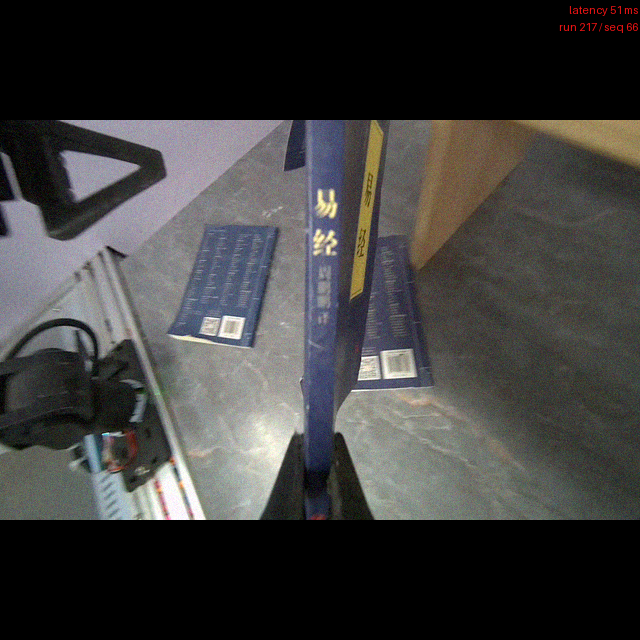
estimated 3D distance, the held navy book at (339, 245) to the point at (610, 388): 33.8 centimeters
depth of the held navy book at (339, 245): 5.9 centimeters
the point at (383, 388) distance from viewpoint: 28.6 centimeters
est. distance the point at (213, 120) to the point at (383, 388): 50.4 centimeters
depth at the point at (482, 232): 31.7 centimeters
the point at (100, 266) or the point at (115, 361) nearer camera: The point at (115, 361)
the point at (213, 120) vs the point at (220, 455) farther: The point at (213, 120)
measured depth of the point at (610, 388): 24.7 centimeters
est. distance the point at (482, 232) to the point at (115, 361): 55.1 centimeters
